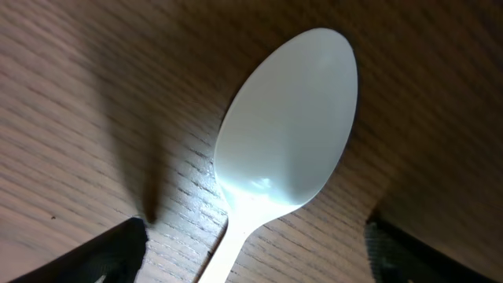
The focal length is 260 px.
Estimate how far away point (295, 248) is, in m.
0.102
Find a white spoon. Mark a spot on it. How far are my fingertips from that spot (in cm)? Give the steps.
Where the fingertips would meet: pixel (251, 232), depth ≈ 9.5 cm
White spoon: pixel (284, 134), depth ≈ 8.0 cm
Ahead = object depth - fingertip depth = 8.0 - 9.5 = -1.5 cm
Right of the fingertips ≈ 1.0 cm
Down from the fingertips ≈ -3.6 cm
Total distance = √(ahead² + right² + down²) = √((-1.5)² + 1.0² + (-3.6)²) = 4.0 cm
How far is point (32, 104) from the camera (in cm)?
7.9
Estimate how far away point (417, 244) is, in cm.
7.1
